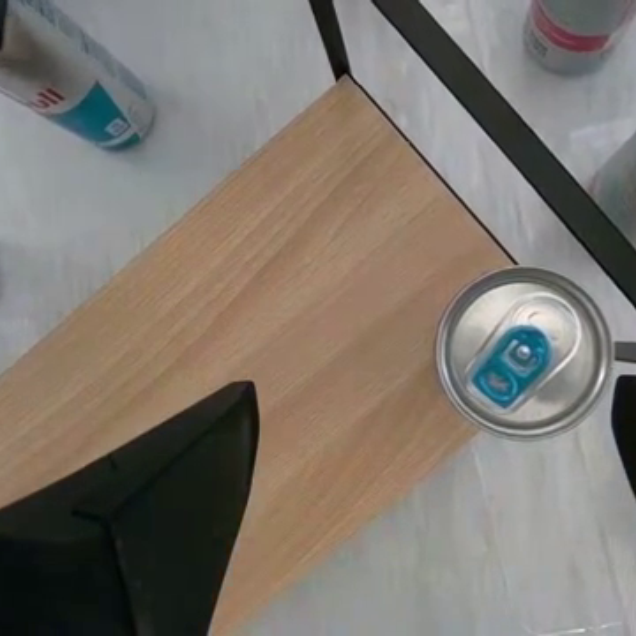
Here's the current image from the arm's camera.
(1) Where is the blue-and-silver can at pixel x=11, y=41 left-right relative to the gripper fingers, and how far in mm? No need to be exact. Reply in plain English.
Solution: Seen from the wrist camera, the blue-and-silver can at pixel x=11, y=41 is offset from the fingertips by 174 millimetres left.
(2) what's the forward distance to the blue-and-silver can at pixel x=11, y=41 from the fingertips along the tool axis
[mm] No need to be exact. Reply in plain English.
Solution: Looking down the gripper's axis, the fingertips are behind the blue-and-silver can at pixel x=11, y=41 by 182 millimetres.
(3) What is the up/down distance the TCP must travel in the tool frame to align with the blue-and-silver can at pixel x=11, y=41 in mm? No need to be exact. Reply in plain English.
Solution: On the wrist cam picture, the blue-and-silver can at pixel x=11, y=41 is away from where the fingers aim, vertically, by 83 millimetres up.
